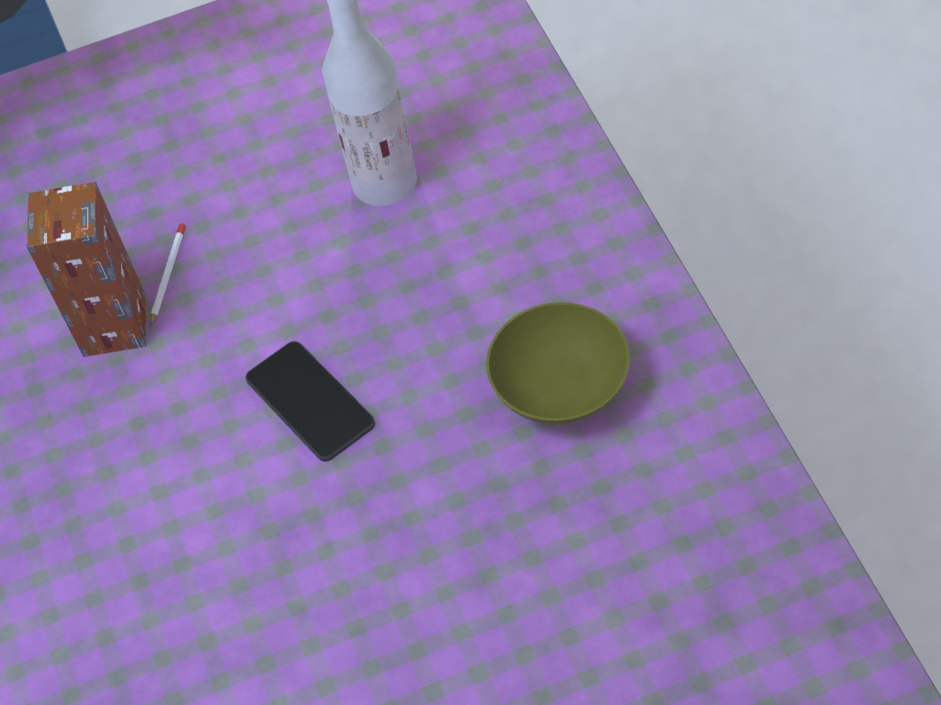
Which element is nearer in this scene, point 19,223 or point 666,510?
point 666,510

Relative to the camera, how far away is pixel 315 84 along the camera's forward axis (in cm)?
210.3

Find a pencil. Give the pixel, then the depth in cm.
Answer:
(167,272), 195.1 cm

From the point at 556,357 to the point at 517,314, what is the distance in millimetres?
62

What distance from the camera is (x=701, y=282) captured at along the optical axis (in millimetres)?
2962

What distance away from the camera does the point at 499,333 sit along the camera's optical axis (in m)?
1.80

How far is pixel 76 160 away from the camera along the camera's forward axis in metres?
2.08

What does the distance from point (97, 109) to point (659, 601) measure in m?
0.95

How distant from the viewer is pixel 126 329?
6.149ft

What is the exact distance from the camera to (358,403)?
5.971ft

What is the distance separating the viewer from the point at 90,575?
1.75 m

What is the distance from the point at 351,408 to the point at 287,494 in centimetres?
11.4

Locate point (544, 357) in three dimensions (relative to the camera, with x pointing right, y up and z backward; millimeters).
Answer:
(78, -5, -1831)

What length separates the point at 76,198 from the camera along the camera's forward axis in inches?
69.94

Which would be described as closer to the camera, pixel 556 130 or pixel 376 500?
pixel 376 500

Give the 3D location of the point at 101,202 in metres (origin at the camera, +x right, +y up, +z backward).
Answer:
(-0.380, 0.155, -1.800)

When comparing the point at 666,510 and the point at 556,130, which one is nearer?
the point at 666,510

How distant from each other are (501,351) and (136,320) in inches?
15.63

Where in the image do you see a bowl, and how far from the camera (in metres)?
(558, 363), 1.825 metres
